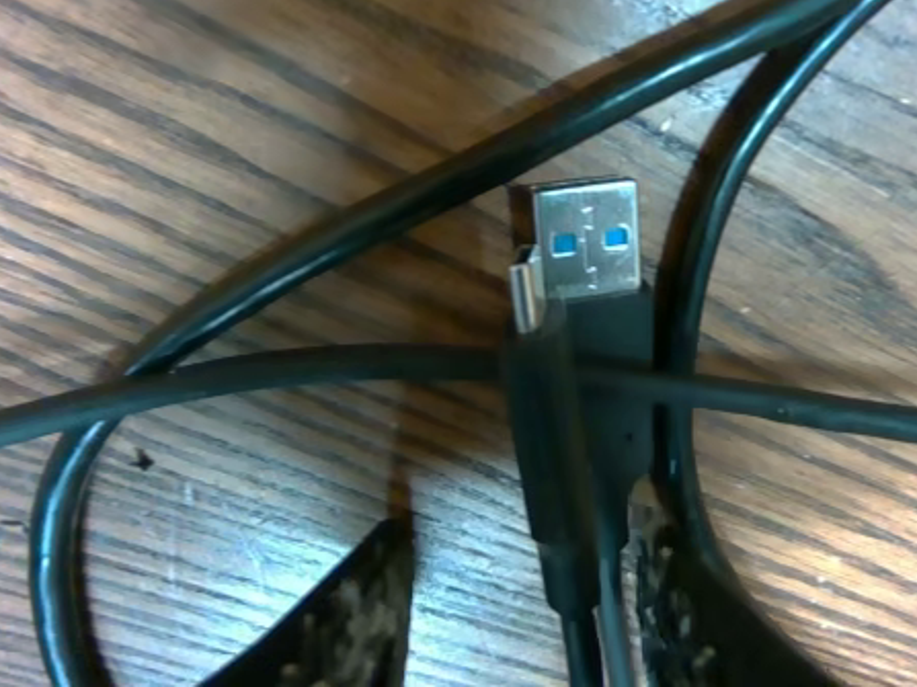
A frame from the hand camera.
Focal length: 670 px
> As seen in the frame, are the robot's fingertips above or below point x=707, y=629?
above
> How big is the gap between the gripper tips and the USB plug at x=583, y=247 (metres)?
0.046m
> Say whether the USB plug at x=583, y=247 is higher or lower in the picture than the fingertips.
higher
